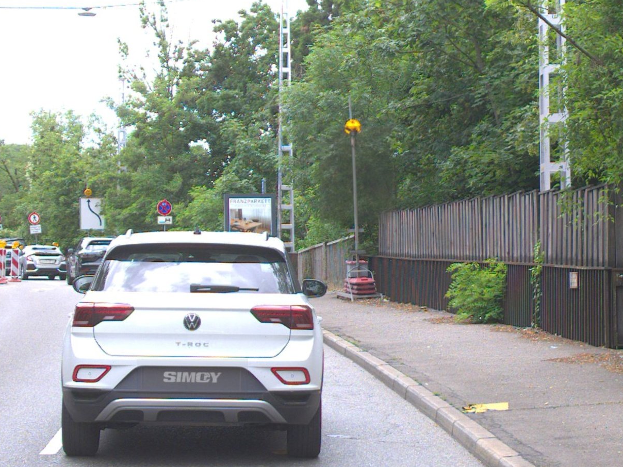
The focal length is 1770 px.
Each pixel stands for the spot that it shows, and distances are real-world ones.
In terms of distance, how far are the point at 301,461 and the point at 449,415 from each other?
346 centimetres

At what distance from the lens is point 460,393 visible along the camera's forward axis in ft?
53.0

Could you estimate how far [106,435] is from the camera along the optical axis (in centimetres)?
1161

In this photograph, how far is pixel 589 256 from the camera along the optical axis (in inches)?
883

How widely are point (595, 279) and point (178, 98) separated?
190 feet

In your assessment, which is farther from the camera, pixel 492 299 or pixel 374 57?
pixel 374 57

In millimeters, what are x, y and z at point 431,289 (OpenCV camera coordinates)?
(2346, 1083, 34525)

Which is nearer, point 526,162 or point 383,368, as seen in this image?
point 383,368

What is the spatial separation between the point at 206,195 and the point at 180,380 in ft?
225

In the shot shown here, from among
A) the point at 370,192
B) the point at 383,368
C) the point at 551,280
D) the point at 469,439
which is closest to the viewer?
the point at 469,439

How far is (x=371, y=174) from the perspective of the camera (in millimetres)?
38357

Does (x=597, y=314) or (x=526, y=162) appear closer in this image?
(x=597, y=314)

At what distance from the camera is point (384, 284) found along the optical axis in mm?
37572

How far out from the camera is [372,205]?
38357 mm

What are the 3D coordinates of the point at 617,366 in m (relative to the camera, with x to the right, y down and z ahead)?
(3.18, 1.37, 18.32)

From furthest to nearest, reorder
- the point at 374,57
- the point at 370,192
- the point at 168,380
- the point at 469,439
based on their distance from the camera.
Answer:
the point at 370,192 > the point at 374,57 > the point at 469,439 > the point at 168,380

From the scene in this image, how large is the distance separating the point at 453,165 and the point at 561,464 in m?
31.5

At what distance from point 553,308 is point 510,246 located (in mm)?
3397

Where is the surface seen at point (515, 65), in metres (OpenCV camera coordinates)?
(3.75, -3.06, 32.39)

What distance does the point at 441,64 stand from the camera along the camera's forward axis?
3762 cm

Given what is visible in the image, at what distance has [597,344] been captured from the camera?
70.7ft

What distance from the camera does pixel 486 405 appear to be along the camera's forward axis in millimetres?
15003

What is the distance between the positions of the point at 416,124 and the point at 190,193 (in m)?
33.0
